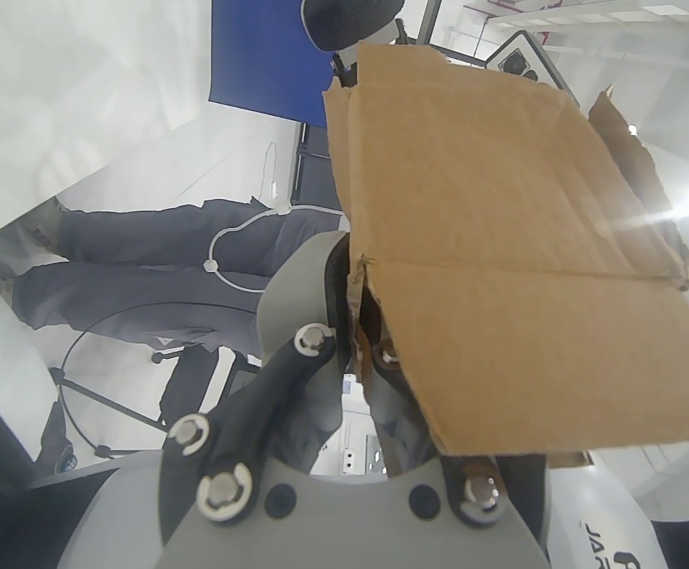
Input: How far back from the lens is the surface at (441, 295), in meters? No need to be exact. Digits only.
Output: 0.08
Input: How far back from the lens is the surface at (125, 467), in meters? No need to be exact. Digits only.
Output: 0.44
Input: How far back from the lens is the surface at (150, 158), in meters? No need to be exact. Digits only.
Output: 1.47
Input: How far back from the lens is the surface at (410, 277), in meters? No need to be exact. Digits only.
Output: 0.08
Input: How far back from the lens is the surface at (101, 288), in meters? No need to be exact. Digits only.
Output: 0.83
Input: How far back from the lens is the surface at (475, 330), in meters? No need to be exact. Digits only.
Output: 0.07
